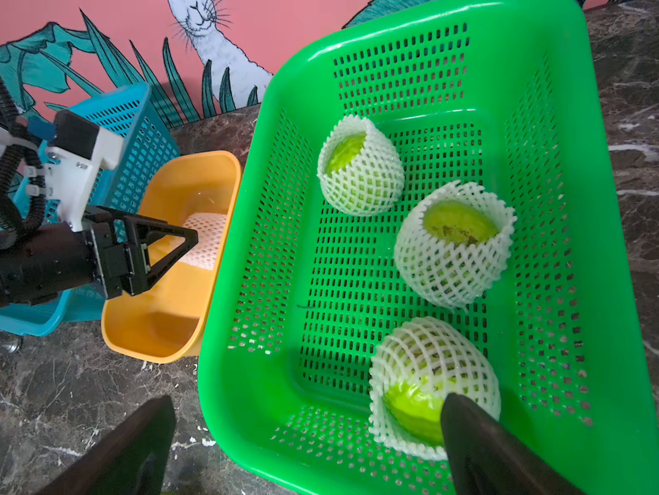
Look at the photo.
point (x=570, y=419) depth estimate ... 16.6 cm.
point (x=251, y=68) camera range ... 43.8 cm.
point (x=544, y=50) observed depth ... 23.3 cm.
